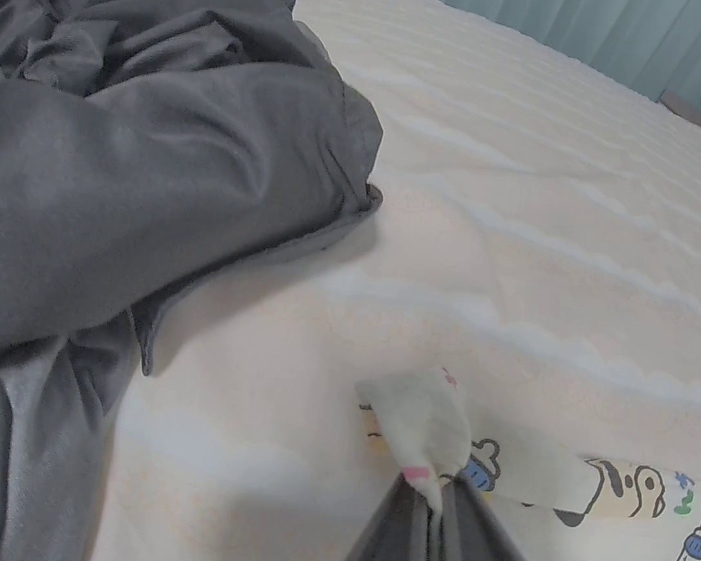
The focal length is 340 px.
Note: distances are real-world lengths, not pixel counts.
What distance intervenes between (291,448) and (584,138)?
38.4 cm

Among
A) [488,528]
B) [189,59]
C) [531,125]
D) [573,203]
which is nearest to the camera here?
[488,528]

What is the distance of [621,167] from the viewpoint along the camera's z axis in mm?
260

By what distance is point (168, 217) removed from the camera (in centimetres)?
7.8

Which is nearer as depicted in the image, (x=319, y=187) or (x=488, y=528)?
(x=488, y=528)

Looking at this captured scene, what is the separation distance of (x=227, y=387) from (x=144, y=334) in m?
0.030

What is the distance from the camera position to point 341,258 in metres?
0.143

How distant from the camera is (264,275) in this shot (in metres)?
0.133

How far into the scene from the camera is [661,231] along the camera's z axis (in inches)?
7.91

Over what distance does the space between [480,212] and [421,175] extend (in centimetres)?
4.2

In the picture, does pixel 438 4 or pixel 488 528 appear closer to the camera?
pixel 488 528

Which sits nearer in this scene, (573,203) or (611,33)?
(573,203)

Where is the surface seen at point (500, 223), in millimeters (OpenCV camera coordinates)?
(81, -33, 171)

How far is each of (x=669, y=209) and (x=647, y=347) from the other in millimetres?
215

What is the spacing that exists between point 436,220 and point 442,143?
8.3cm

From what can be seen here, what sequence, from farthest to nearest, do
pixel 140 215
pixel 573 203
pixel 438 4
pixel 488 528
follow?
pixel 438 4, pixel 573 203, pixel 140 215, pixel 488 528

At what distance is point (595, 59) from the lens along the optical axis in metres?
0.860

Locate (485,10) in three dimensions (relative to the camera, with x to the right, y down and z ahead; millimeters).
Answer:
(395, -910, 872)

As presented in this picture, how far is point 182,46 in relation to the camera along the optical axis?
0.131 meters

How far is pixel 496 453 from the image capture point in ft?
0.306

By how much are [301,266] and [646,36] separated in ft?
4.769

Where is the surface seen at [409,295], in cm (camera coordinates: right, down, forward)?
(2.3, 0.6, 13.5)

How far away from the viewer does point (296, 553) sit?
0.076 metres
